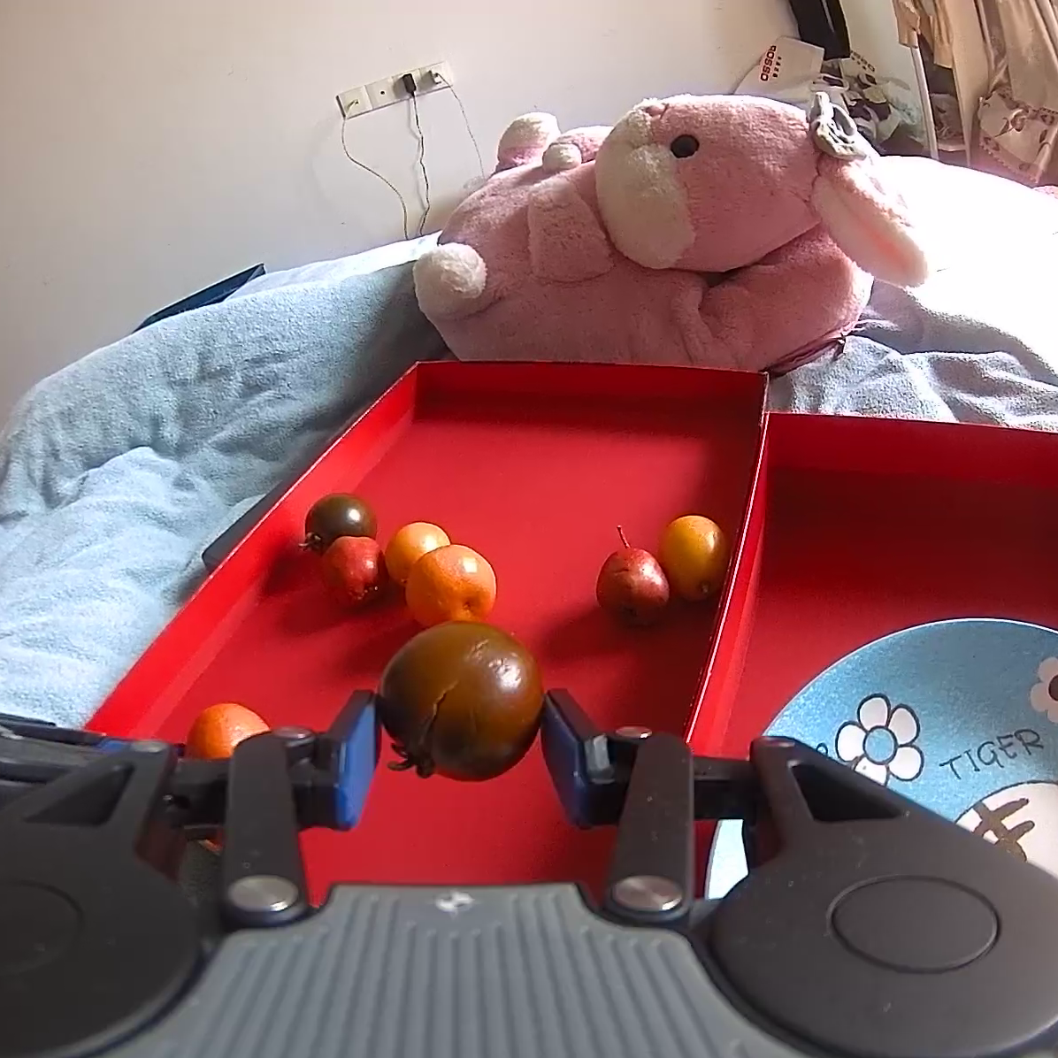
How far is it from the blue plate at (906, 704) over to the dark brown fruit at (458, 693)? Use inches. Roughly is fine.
8 in
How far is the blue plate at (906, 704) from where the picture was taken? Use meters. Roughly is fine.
0.21 m
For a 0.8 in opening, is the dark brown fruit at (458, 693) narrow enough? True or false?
False
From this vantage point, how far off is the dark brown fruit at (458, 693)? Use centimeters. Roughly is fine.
13 cm
